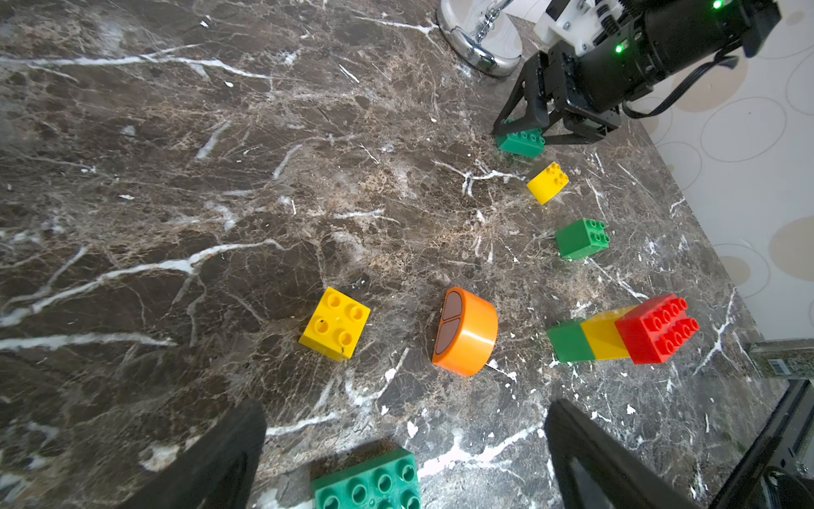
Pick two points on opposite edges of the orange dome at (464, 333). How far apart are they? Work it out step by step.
Real span: about 4.6 cm
Edges: (438, 327), (496, 340)
Span in pixels = sqrt((496 - 438)^2 + (340 - 327)^2) = 59 px
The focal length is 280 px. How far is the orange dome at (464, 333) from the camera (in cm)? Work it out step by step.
Distance = focal length * real span / span in pixels = 280 * 4.6 / 59 = 21.8 cm
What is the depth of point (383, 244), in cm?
25.2
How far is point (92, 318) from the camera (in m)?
0.160
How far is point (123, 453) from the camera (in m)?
0.148
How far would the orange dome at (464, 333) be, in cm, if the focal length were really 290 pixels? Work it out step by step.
Distance = focal length * real span / span in pixels = 290 * 4.6 / 59 = 22.6 cm
